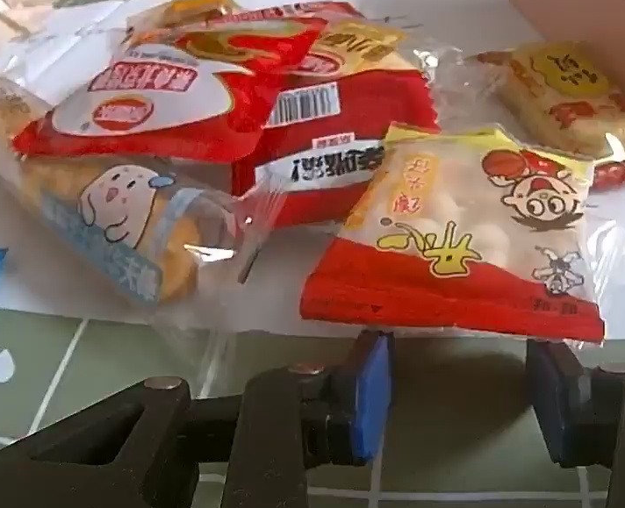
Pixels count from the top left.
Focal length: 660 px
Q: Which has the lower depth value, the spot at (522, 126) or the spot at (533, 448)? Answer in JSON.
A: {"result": "spot at (533, 448)"}
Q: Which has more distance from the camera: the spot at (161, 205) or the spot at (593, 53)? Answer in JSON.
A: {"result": "spot at (593, 53)"}
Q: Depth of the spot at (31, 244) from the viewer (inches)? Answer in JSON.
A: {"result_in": 9.2}
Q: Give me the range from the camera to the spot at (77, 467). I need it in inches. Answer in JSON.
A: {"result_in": 2.9}
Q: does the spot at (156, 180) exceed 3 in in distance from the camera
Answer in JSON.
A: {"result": true}
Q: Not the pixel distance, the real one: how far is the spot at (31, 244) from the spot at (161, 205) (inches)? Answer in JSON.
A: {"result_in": 3.4}
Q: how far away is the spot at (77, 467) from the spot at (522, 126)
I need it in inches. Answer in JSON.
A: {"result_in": 8.6}
